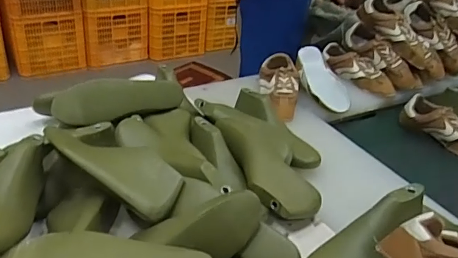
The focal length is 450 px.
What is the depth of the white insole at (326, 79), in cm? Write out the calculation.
Edge pixels: (298, 50), (343, 112)
True size ≈ 19.3 cm
Size in the image = √((343 - 298)² + (112 - 50)²) = 77 px
Distance = focal length · true size / size in the image = 450 · 19.3 / 77 = 112.8 cm
